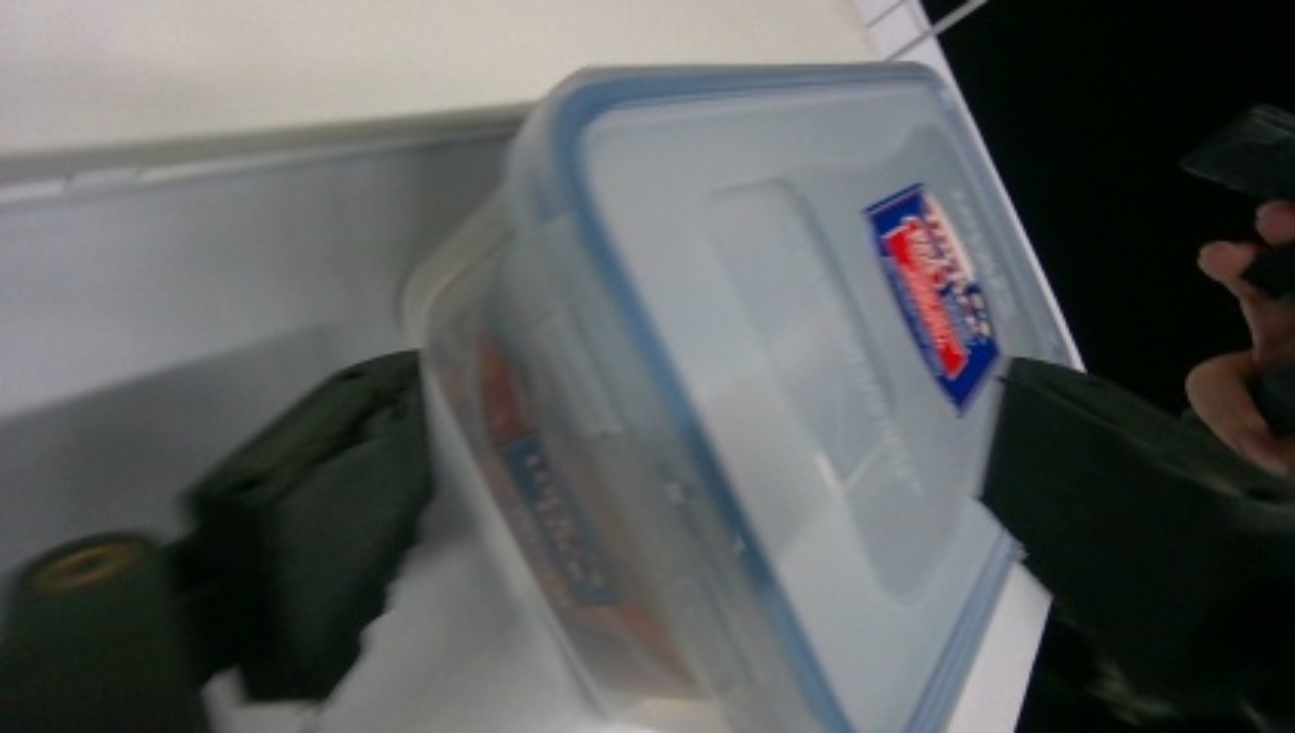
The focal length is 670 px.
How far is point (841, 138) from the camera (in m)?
0.153
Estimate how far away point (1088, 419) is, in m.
0.075
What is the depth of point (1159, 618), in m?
0.068
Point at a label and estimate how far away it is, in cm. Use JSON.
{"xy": [930, 288], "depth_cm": 16.1}
